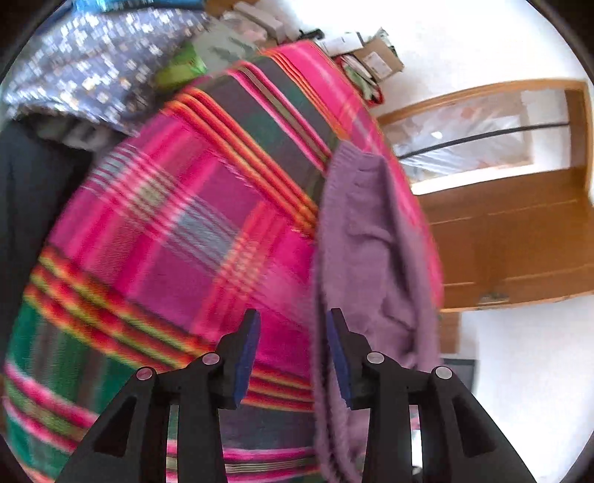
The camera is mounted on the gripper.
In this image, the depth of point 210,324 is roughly 11.5 centimeters.
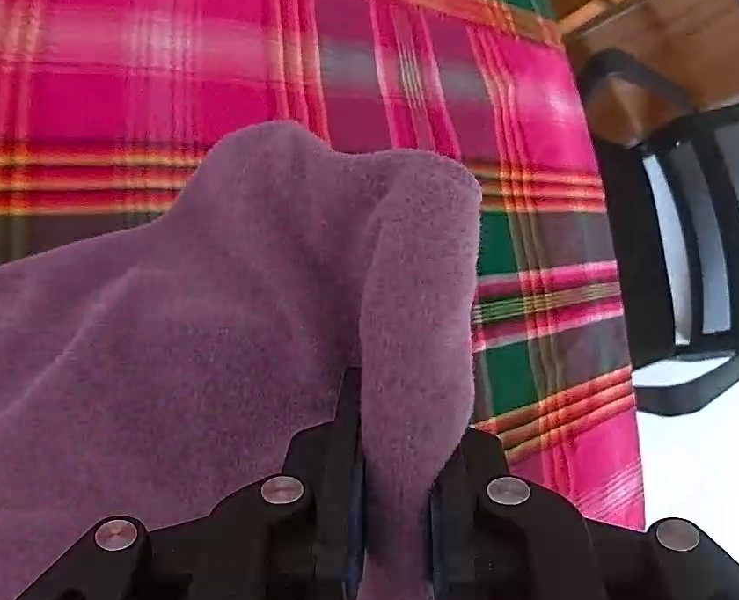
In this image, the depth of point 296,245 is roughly 13.1 centimeters.
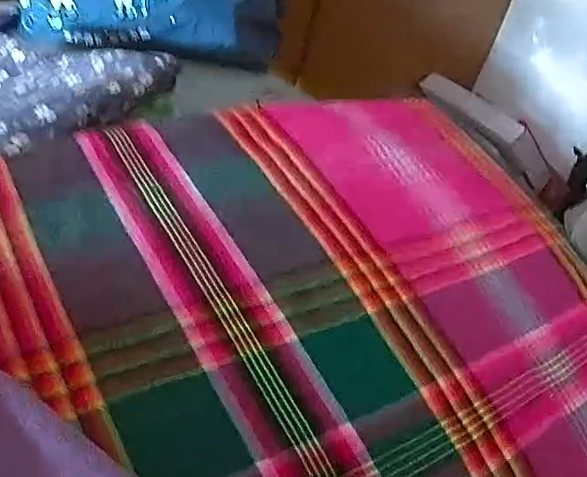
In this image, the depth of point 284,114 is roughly 31.9 centimeters.
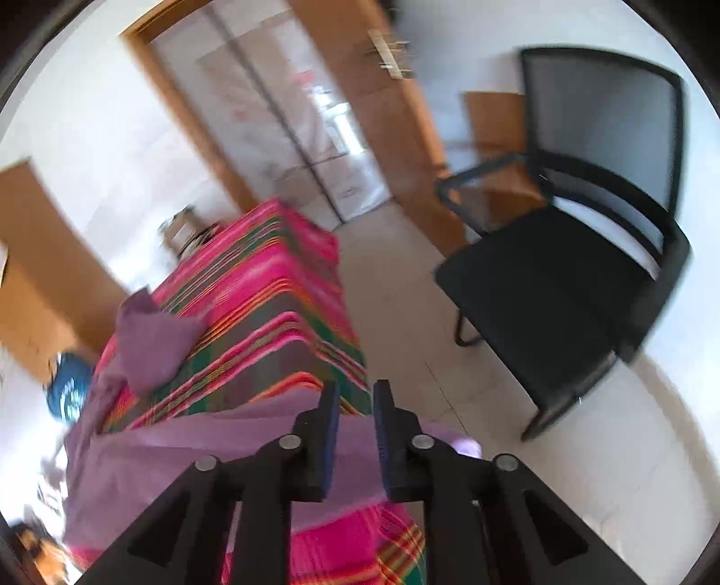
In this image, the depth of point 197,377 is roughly 26.5 centimeters.
